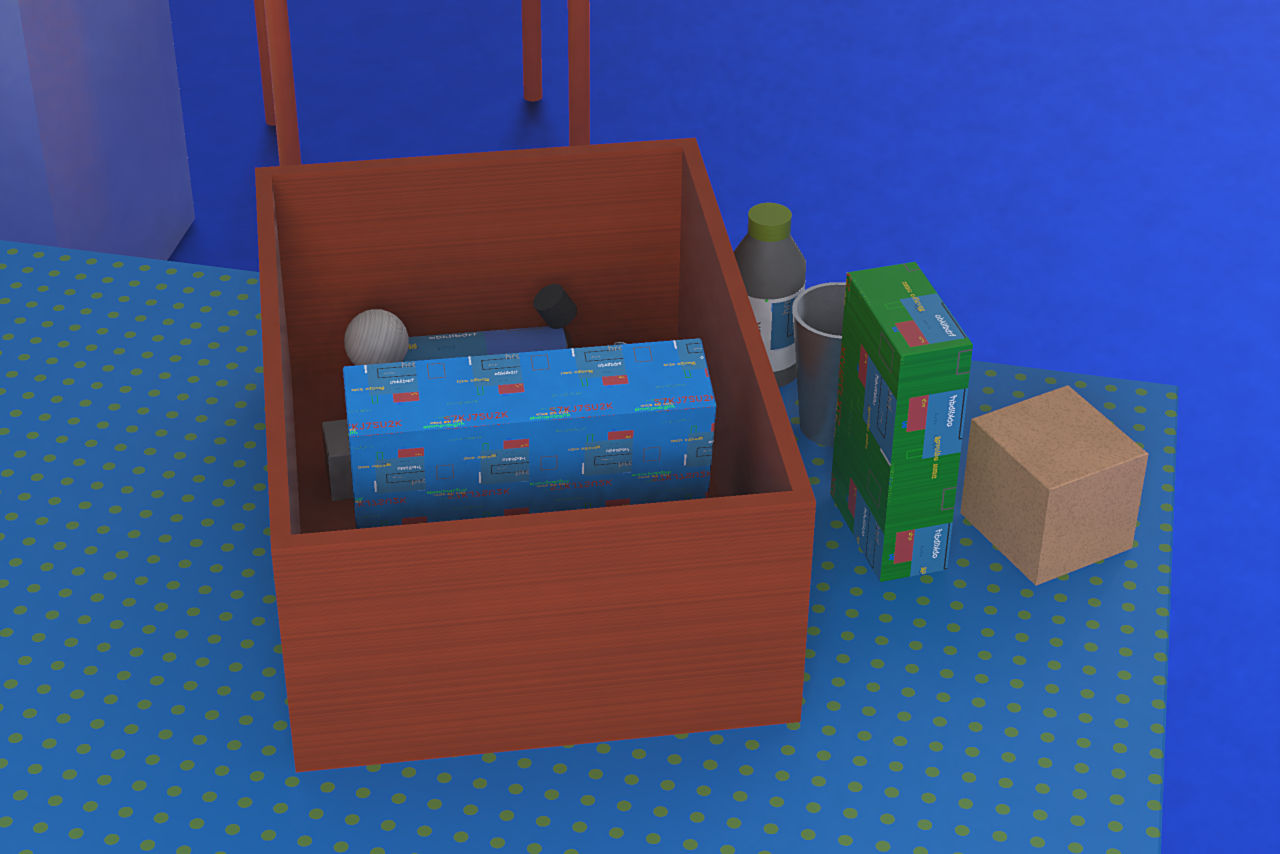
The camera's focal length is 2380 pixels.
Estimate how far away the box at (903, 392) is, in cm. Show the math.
Real size ≈ 20.4 cm
Endpoints: (889, 580), (913, 262)
Size in pixels = √((913 - 889)² + (580 - 262)²) = 319 px
Distance = focal length × real size / size in pixels = 2380 × 20.4 / 319 = 152.2 cm
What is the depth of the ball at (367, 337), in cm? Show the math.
Real size ≈ 4.1 cm
Endpoints: (344, 339), (407, 334)
Size in pixels = √((407 - 344)² + (339 - 334)²) = 63 px
Distance = focal length × real size / size in pixels = 2380 × 4.1 / 63 = 154.9 cm
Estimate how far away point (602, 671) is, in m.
1.374
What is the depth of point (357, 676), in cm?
134.8
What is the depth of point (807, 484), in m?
1.332
